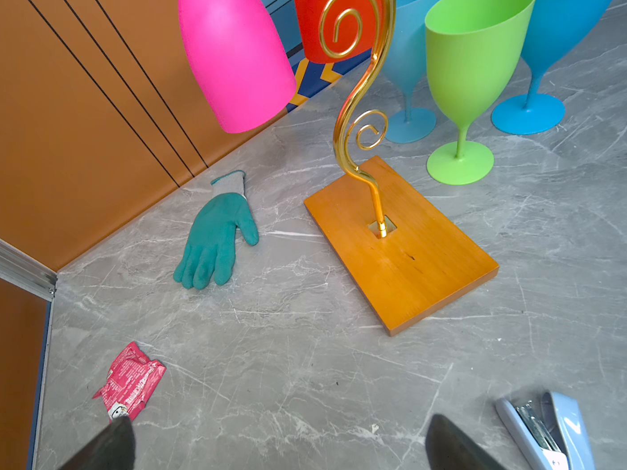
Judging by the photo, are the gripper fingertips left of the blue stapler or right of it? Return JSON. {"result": "left"}
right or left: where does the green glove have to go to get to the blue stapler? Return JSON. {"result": "right"}
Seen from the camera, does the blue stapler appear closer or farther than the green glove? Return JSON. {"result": "closer"}
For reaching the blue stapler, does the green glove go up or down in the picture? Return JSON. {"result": "down"}
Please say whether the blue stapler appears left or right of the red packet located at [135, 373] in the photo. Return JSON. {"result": "right"}
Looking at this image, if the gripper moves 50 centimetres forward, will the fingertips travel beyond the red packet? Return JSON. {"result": true}
